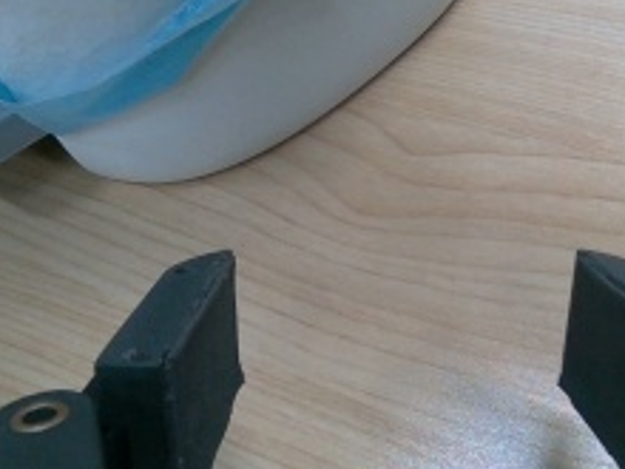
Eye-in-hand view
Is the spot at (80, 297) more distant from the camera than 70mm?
Yes
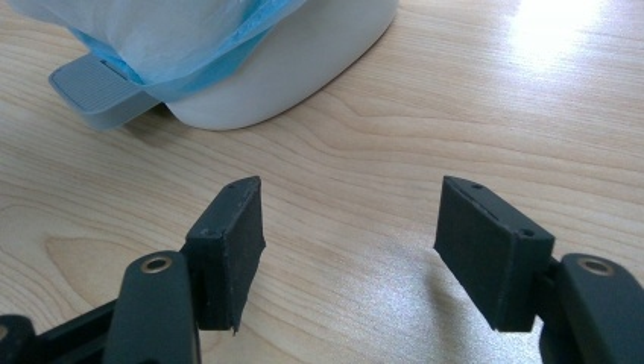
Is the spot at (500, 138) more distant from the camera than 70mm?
Yes
